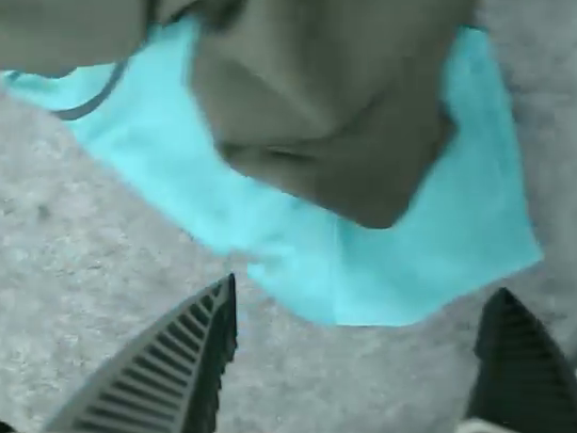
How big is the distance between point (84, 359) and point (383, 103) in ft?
0.602

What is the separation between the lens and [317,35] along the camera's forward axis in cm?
12.9

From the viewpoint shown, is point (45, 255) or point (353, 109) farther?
point (45, 255)

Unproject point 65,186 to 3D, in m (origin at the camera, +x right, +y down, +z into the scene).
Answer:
(-0.094, -0.013, 0.201)

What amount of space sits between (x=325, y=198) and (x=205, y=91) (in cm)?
5.4

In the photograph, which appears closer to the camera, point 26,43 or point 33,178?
point 26,43

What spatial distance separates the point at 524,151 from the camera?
20.7cm

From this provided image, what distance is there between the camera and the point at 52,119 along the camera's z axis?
0.191 m

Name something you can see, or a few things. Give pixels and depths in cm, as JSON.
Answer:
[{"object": "cyan shirt", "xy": [368, 263], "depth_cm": 20.3}, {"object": "olive shirt", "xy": [325, 92], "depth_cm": 13.7}]

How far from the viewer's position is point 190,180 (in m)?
0.188

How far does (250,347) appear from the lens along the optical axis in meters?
0.234

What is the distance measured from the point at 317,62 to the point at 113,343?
17.0cm

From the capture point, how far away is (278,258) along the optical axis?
0.191 meters

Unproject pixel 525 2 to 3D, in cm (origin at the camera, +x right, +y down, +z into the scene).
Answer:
(9.0, -8.1, 18.5)

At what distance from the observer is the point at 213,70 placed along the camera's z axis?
0.142m

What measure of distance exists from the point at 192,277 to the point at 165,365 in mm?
130

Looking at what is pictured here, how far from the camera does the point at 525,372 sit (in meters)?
0.091

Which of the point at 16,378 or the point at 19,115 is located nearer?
the point at 19,115
